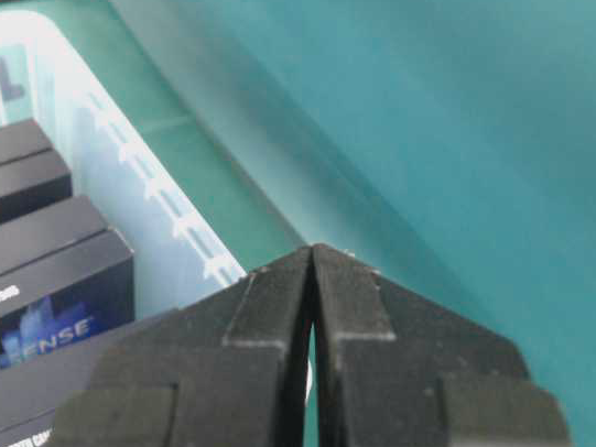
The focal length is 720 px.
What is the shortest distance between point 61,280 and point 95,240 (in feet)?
0.10

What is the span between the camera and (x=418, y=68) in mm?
446

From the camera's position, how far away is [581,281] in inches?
15.10

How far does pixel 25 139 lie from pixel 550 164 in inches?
12.10

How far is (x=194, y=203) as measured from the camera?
590 mm

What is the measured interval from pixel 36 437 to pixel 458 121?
0.935 feet

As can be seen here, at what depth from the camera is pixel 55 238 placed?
15.46 inches

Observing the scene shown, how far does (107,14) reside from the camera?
2.492 feet

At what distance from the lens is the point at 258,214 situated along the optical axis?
59.0 cm

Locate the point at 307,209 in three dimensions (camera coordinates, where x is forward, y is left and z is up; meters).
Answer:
(0.591, -0.008, 0.011)

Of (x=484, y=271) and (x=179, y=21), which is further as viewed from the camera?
(x=179, y=21)

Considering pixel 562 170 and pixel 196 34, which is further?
pixel 196 34

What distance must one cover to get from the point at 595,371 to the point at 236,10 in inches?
15.90

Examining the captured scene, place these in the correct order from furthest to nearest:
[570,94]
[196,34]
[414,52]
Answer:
[196,34] → [414,52] → [570,94]

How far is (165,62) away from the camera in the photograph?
0.71m

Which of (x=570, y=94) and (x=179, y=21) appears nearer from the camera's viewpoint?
(x=570, y=94)

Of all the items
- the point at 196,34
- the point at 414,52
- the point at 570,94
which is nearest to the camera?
the point at 570,94

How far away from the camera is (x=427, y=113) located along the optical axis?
1.472 feet

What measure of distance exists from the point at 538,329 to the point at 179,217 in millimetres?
220

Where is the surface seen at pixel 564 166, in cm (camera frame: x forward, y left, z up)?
(37.3, -14.0, 3.0)

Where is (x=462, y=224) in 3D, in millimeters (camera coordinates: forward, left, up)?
(449, -103, 0)

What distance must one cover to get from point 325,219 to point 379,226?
0.07 meters

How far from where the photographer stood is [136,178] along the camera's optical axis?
1.262ft
